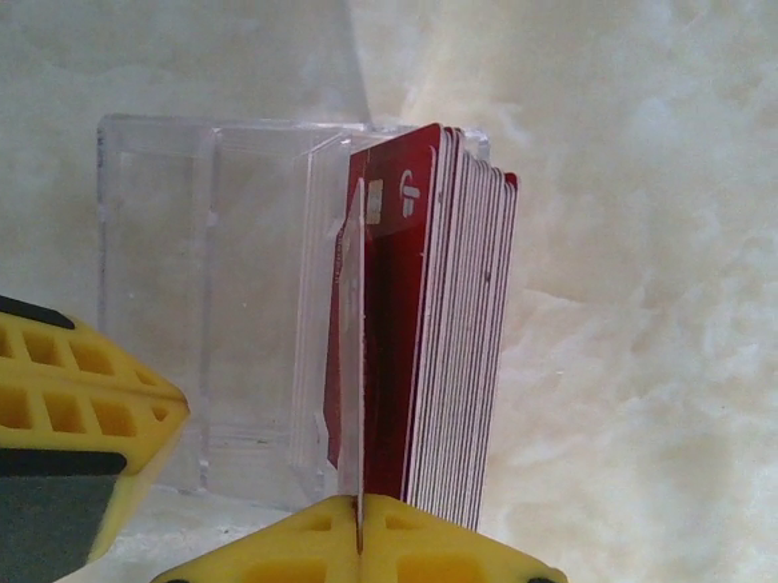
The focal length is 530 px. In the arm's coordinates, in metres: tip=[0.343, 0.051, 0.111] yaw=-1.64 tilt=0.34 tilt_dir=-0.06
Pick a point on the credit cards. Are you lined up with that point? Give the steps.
Credit cards: pixel (391, 335)
Going straight down, the gripper lands at: (354, 458)
Error right in the image: about 0.009 m
Error up in the image: about 0.031 m
Image right, in the arm's axes = (cos(yaw), sin(yaw)) = (cos(-1.64), sin(-1.64)) = (-0.069, -0.998)
Image up, in the arm's axes = (-sin(yaw), cos(yaw)) = (0.998, -0.069)
Move = error right * image right + error up * image up = 0.009 * (-0.069, -0.998) + 0.031 * (0.998, -0.069) = (0.030, -0.011) m
New position = tip + move = (0.343, 0.051) + (0.030, -0.011) = (0.373, 0.040) m
Distance to move = sqrt(0.030^2 + (-0.011)^2) = 0.032 m
Lined up (within 0.02 m)? 0.032 >= 0.02, so no
